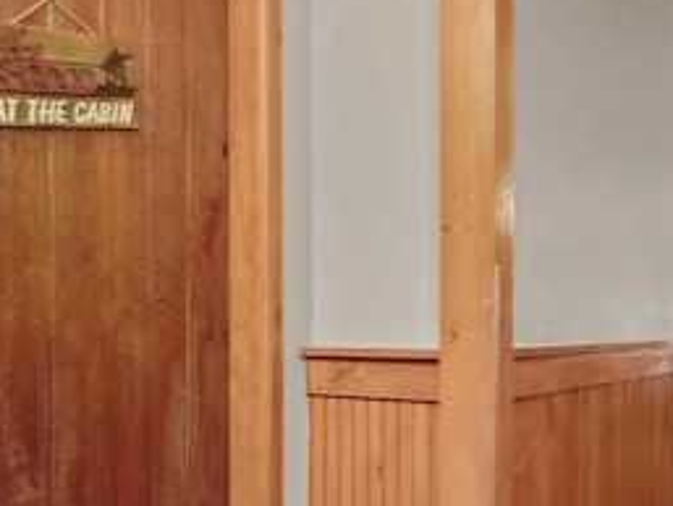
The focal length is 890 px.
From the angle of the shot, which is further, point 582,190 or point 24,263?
point 582,190

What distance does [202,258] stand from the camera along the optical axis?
1787 mm

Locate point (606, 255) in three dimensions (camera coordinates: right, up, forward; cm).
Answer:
(74, -1, 245)

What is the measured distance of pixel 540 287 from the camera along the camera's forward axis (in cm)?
206

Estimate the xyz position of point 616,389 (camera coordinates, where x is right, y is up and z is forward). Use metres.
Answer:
(0.76, -0.37, 2.36)

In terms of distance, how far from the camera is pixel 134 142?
5.51ft

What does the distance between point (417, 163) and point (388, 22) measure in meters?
0.29

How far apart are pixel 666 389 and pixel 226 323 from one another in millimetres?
1633

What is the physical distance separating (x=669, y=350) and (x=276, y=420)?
155cm

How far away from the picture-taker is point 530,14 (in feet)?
6.83

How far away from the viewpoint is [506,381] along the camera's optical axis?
66.4 inches

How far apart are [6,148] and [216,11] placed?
22.2 inches

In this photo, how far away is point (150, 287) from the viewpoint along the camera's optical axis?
1.68 m

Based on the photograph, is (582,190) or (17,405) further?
(582,190)

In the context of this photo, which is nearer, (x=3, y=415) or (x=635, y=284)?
(x=3, y=415)

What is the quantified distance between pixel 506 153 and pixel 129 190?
704 millimetres

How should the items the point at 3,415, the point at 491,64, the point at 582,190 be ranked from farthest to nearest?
1. the point at 582,190
2. the point at 491,64
3. the point at 3,415

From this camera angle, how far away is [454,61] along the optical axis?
68.6 inches

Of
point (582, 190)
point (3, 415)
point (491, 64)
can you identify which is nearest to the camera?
point (3, 415)

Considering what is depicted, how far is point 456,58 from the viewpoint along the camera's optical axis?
1739mm

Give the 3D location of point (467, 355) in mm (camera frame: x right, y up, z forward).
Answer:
(246, -194, 1658)

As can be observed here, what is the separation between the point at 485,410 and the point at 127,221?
2.43 ft

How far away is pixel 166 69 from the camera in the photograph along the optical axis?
5.76ft
